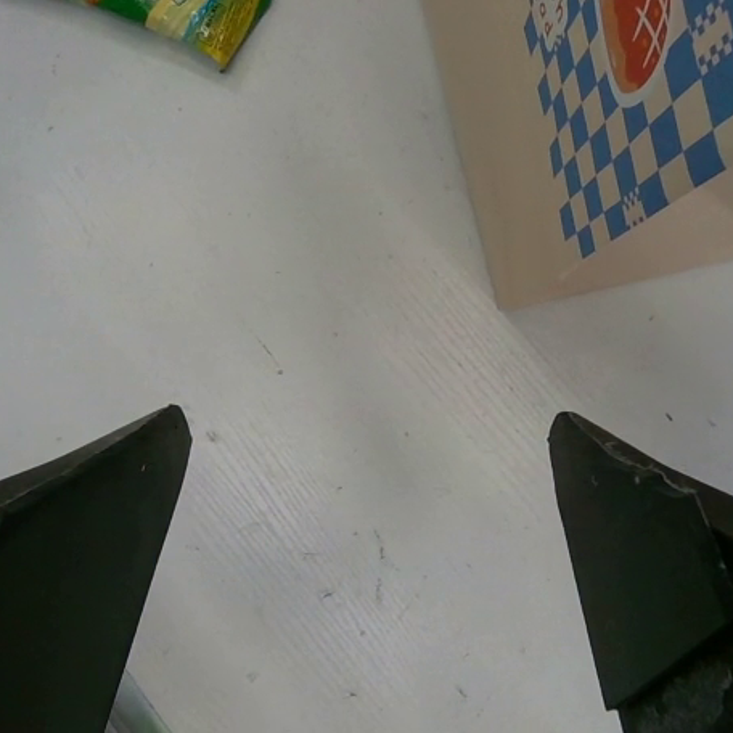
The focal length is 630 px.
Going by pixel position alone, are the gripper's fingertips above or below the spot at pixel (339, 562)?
above

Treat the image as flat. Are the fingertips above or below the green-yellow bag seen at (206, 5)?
below

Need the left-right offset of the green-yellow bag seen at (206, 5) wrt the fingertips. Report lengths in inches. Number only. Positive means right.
-3.7

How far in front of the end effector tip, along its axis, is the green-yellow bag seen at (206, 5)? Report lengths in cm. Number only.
26.7

